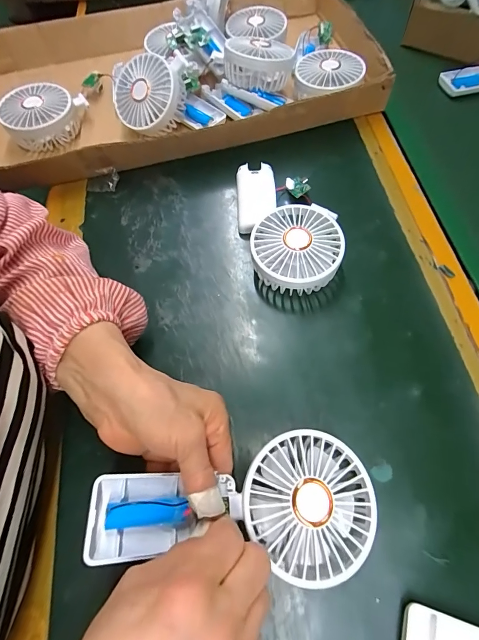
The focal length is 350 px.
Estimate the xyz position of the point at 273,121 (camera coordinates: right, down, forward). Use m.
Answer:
(0.041, -0.242, 0.401)

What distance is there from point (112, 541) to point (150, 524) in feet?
0.07

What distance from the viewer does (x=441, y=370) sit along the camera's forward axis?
304 millimetres

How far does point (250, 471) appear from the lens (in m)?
0.25

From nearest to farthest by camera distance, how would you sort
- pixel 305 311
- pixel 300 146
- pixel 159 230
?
pixel 305 311 < pixel 159 230 < pixel 300 146

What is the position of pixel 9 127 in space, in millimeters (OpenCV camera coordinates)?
(-275, -233, 412)

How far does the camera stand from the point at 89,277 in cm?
27.6

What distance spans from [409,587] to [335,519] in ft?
0.26

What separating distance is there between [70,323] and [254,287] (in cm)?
17.2

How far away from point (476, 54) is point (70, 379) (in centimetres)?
67.0

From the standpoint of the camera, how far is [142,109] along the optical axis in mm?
410

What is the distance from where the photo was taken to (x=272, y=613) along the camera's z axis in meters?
0.26

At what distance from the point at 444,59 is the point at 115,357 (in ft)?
2.10

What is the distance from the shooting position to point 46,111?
0.42 meters

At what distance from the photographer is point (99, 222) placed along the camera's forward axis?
39.9 cm

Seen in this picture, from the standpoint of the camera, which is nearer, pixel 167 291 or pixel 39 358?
pixel 39 358

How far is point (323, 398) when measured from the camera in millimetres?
304

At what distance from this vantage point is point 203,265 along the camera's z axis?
365mm

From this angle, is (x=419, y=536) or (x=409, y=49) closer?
(x=419, y=536)

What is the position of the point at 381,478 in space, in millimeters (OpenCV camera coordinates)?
(111, 120, 282)

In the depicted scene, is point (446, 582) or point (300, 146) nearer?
point (446, 582)

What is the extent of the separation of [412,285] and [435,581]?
0.769ft

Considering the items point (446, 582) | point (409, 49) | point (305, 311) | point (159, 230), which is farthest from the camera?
point (409, 49)
